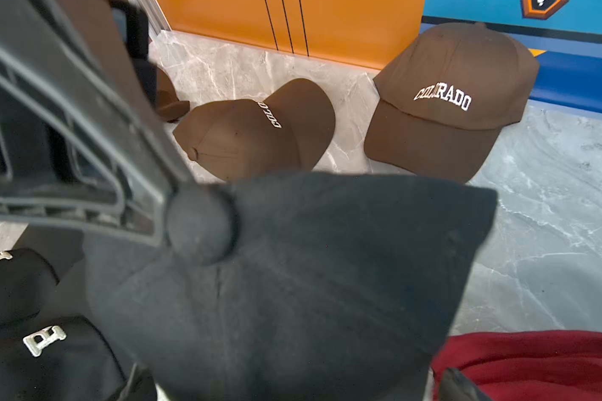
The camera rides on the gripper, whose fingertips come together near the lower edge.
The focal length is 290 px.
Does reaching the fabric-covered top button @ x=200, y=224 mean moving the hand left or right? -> Pretty sure it's left.
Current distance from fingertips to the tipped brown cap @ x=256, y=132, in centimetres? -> The fingertips are 31.9 centimetres from the tipped brown cap @ x=256, y=132.
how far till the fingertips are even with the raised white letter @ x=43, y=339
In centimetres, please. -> Something like 15.4 centimetres.
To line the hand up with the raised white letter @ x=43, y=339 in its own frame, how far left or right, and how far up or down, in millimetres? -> The sideways and vertical offset from the gripper's axis to the raised white letter @ x=43, y=339 is 270 millimetres left and 152 millimetres down.
